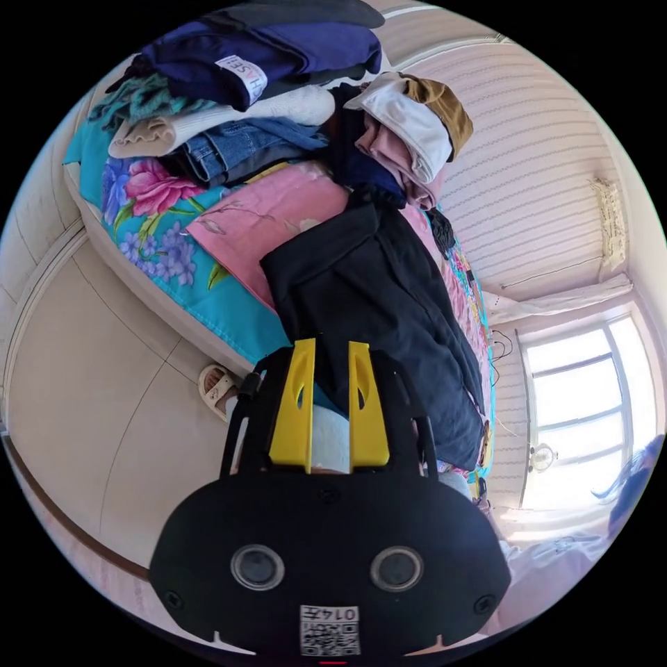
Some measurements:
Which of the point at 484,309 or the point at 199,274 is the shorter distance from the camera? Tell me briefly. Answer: The point at 199,274 is closer to the camera.
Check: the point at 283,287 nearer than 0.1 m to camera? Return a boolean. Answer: False
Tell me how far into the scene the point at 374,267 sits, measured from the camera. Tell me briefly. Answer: It's roughly 0.28 m from the lens.
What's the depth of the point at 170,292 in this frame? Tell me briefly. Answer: 0.19 m from the camera.
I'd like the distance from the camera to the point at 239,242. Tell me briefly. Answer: Roughly 0.19 m.
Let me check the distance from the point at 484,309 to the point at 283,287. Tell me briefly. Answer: About 2.19 m.
